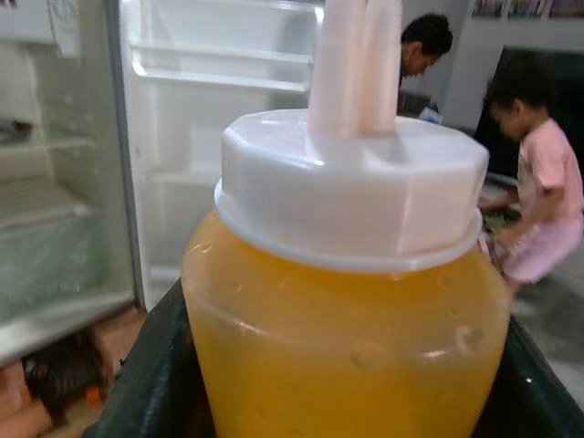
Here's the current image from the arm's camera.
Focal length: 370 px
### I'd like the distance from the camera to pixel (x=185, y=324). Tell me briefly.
Relative to the camera, pixel (x=185, y=324) sits at a depth of 6.2 centimeters.

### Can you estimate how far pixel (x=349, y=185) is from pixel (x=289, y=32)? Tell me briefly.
A straight line from pixel (x=289, y=32) to pixel (x=349, y=185) would be 78.3 centimeters long.

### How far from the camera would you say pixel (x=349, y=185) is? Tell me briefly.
The camera is separated from pixel (x=349, y=185) by 5.8 centimeters.

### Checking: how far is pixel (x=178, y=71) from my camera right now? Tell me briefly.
Measured from the camera, pixel (x=178, y=71) is 72.6 centimeters away.

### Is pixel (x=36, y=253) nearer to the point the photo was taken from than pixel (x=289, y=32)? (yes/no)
No

